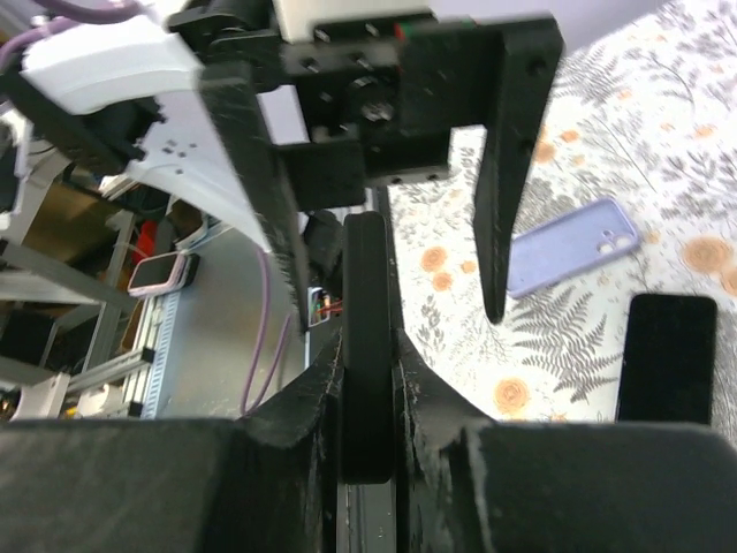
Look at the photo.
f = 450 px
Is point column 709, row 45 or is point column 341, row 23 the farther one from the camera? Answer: point column 709, row 45
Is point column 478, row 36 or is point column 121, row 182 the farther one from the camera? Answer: point column 121, row 182
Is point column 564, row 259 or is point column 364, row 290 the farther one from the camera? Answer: point column 564, row 259
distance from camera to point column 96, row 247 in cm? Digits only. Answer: 303.9
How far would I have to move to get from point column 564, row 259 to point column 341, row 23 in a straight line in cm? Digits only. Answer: 41.6
